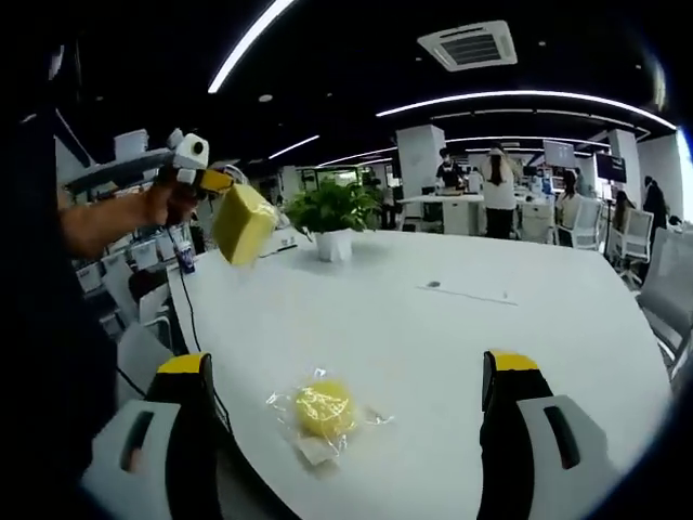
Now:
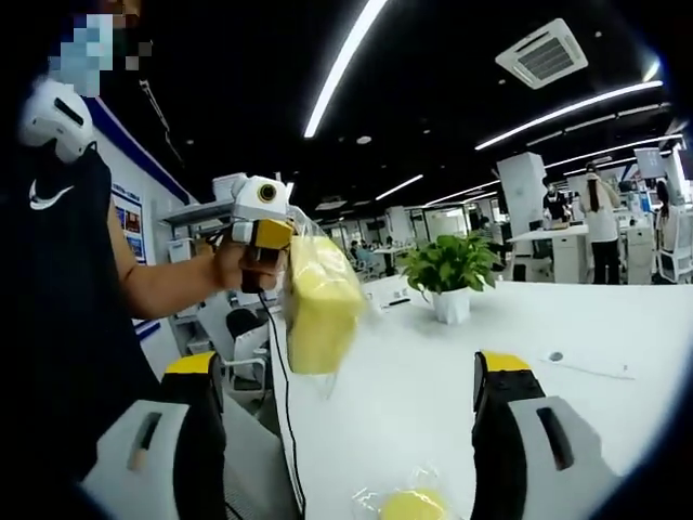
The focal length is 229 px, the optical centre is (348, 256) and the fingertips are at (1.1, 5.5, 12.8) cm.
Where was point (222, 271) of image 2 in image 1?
[154, 207]
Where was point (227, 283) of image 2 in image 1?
[156, 217]
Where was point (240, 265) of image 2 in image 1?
[169, 203]
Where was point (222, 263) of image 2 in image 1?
[154, 201]
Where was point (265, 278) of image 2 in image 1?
[186, 215]
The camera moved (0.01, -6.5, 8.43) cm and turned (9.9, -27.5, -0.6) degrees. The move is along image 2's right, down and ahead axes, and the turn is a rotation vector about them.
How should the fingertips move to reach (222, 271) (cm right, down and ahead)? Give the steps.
In image 1: (154, 207)
Lens distortion: too large to triangulate
Depth ≈ 29.8 cm
Right of the camera ≈ -18.4 cm
Down from the camera ≈ 2.2 cm
Offset = (right, down, depth) - fingertips = (-18.4, 2.2, 29.8) - (1.1, 5.5, 12.8) = (-19.5, -3.3, 17.0) cm
Between the fingers? no
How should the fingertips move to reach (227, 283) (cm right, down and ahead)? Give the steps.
In image 1: (156, 217)
Lens distortion: too large to triangulate
Depth ≈ 30.6 cm
Right of the camera ≈ -18.0 cm
Down from the camera ≈ 4.0 cm
Offset = (right, down, depth) - fingertips = (-18.0, 4.0, 30.6) - (1.1, 5.5, 12.8) = (-19.1, -1.5, 17.8) cm
Between the fingers? no
